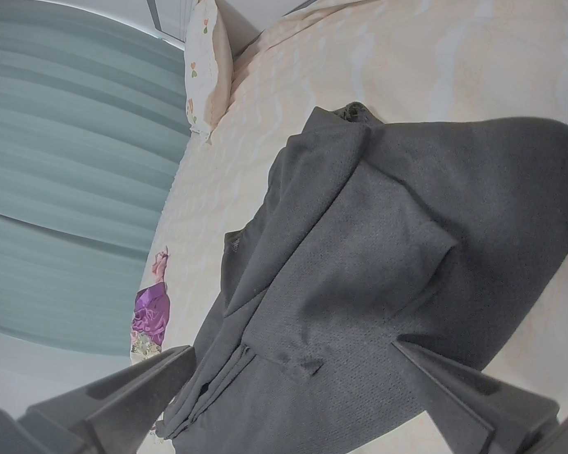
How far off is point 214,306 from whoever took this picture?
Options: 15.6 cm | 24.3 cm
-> 24.3 cm
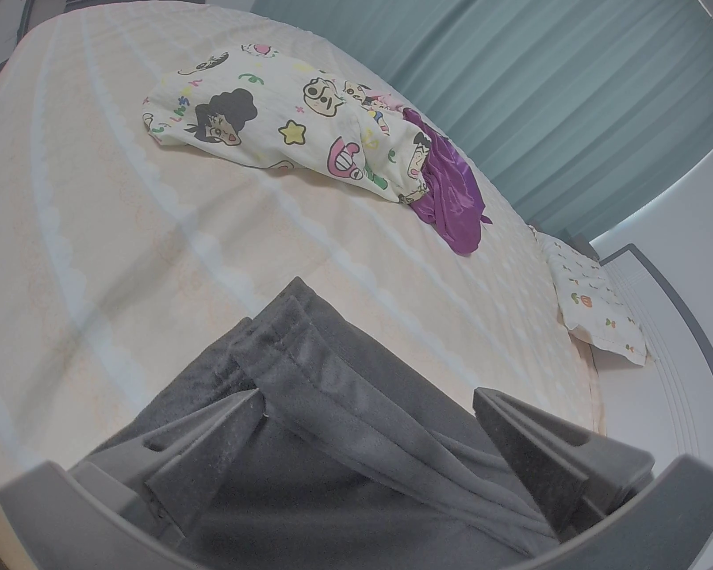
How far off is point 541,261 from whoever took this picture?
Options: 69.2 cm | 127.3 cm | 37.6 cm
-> 69.2 cm
